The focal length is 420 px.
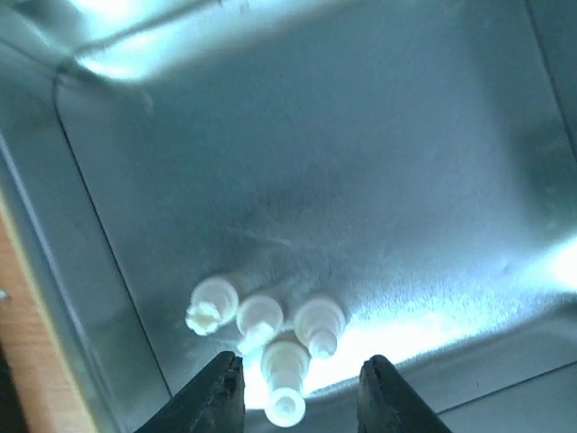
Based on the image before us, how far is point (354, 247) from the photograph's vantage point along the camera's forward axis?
161 mm

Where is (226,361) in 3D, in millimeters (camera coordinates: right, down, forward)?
(-13, 29, 84)

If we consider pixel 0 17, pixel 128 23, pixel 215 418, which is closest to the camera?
pixel 215 418

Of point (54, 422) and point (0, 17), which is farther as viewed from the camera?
point (54, 422)

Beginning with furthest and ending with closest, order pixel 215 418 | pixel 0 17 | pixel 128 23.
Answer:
pixel 128 23 → pixel 0 17 → pixel 215 418

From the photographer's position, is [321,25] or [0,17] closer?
[0,17]

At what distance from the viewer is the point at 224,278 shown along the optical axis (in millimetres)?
162

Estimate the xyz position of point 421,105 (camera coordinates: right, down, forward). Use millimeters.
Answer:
(51, -42, 159)

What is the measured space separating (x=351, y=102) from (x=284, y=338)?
0.308 ft

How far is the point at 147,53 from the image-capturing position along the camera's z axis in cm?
16.0

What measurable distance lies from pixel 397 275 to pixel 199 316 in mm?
76

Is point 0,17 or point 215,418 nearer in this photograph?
point 215,418

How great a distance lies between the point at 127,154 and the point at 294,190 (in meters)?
0.065

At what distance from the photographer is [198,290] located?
161 mm

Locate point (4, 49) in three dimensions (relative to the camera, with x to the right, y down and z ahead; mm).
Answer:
(-85, -50, 128)

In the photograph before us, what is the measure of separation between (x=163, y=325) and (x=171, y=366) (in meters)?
0.017

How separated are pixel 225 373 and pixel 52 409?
0.133 meters

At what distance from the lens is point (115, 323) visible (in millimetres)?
146

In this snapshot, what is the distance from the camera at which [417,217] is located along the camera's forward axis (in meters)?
0.160

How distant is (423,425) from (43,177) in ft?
0.419

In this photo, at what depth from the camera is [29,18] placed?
0.415ft

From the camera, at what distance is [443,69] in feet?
0.518

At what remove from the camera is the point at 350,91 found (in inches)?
6.26
